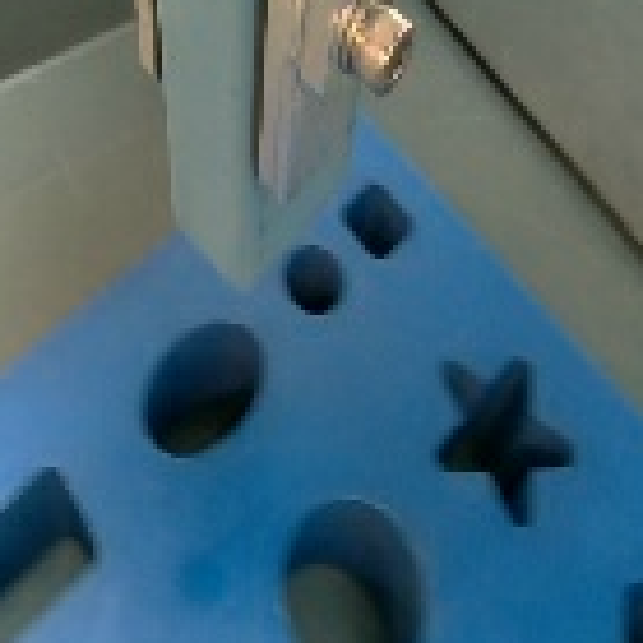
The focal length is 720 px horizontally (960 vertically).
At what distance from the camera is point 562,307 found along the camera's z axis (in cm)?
34.0

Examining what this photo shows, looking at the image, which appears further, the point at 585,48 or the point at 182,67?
the point at 585,48

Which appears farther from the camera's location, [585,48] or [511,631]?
[585,48]

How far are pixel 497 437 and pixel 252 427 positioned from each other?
96mm

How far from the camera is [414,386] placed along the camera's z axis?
0.252 meters

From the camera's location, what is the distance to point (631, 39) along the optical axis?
1.155 ft

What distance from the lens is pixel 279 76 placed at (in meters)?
0.128

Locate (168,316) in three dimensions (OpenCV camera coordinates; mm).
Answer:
(-53, -1, 246)

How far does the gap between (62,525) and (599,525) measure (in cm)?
17.4

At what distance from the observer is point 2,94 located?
0.335m

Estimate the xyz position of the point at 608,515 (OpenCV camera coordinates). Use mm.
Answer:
(88, 45, 246)

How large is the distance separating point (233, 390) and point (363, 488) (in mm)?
65

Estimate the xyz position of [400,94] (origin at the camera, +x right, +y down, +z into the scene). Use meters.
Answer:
(0.040, -0.088, 0.377)

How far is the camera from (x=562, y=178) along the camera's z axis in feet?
1.218

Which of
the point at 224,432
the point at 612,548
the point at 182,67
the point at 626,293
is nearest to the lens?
the point at 182,67

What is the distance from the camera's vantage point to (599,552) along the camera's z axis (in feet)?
0.789

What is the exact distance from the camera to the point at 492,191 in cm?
36.0

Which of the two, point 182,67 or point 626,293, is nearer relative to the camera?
point 182,67

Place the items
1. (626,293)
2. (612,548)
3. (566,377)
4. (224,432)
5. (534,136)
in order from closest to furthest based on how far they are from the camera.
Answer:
(612,548) → (566,377) → (224,432) → (626,293) → (534,136)

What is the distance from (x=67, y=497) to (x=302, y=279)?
10.5 centimetres

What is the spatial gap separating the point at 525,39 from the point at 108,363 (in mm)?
253

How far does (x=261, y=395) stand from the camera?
24.1 centimetres

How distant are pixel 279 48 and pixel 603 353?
249 millimetres
